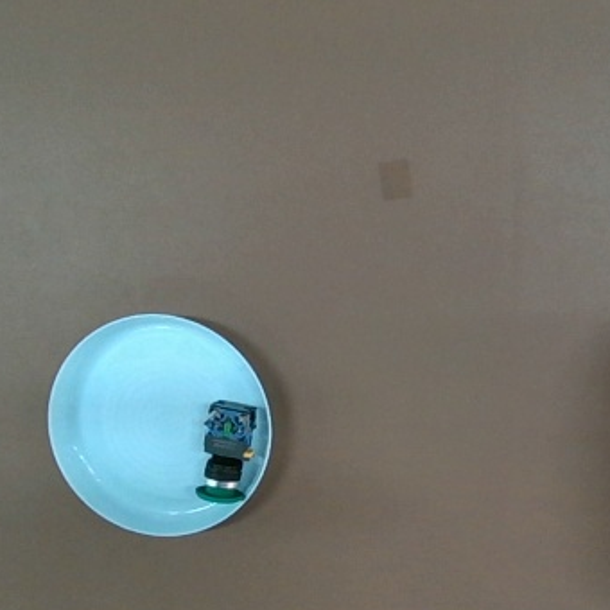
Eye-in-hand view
will need to grip the light blue plate, how wide is it approximately 18.2cm
From where this photo was taken, how far away is the light blue plate? approximately 57.3cm
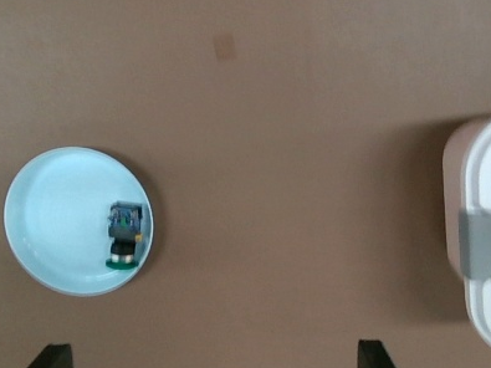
From where this photo was taken, how far away is the light blue plate? approximately 59.4cm
